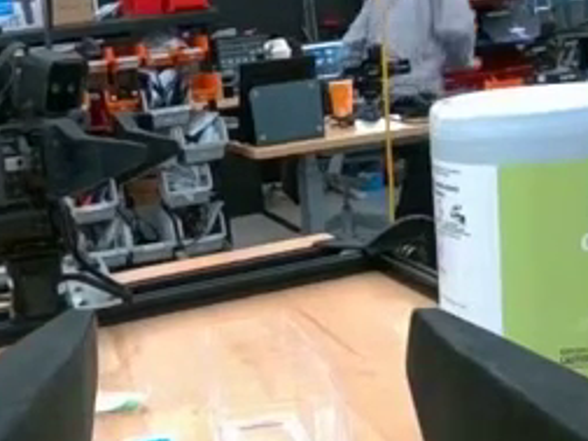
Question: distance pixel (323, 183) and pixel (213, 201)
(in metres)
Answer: 0.68 m.

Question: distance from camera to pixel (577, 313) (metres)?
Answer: 0.43 m.

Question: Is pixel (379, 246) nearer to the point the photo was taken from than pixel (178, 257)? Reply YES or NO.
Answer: YES.

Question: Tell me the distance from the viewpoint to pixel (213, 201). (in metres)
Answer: 2.44 m.

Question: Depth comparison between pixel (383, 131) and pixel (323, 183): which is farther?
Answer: Pixel (323, 183).

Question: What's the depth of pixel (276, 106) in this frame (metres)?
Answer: 2.38 m.

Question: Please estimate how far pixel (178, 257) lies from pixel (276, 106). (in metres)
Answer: 0.57 m.

